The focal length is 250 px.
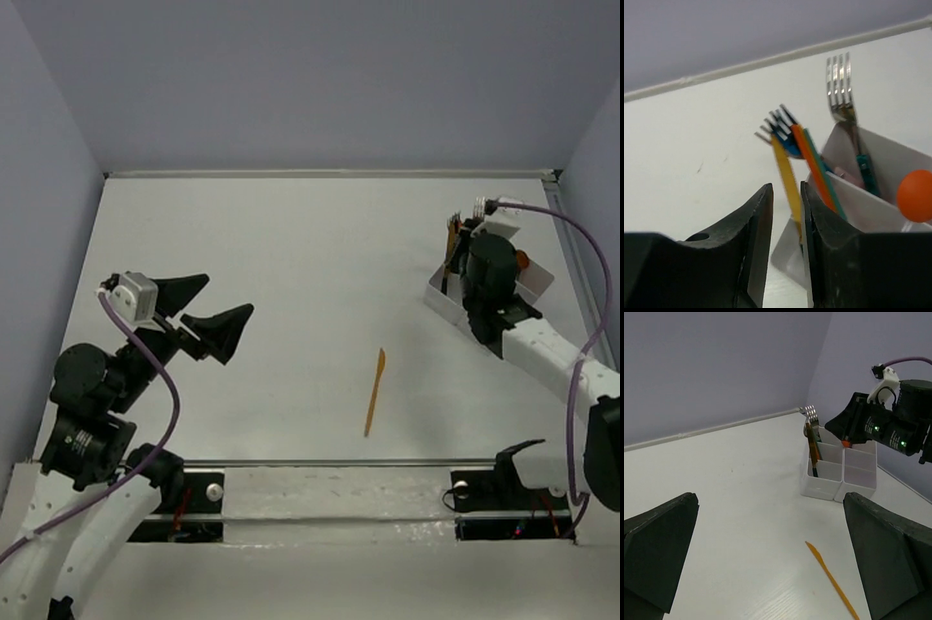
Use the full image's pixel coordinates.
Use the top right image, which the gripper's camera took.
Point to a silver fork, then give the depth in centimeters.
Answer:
[839, 83], 21.6 centimeters

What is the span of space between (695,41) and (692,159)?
0.729ft

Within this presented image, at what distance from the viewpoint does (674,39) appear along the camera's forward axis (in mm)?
463

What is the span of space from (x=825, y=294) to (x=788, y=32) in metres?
0.489

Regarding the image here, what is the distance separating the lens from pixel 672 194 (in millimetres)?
386

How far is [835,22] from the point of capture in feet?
1.533

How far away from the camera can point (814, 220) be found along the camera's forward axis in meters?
0.089

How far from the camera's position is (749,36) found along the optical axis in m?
0.473

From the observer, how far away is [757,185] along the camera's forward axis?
366 millimetres

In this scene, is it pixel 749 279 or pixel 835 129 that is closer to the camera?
pixel 749 279

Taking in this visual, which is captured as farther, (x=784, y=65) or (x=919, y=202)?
(x=784, y=65)

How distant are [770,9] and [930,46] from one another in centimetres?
29.0

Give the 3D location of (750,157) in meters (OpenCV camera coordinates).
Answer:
(-0.041, 0.005, 0.391)

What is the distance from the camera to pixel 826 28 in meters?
0.477

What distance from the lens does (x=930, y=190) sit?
7.21 inches

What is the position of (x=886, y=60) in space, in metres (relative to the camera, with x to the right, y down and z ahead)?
(0.191, -0.164, 0.432)

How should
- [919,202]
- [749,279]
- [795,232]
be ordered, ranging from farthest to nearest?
[795,232]
[919,202]
[749,279]
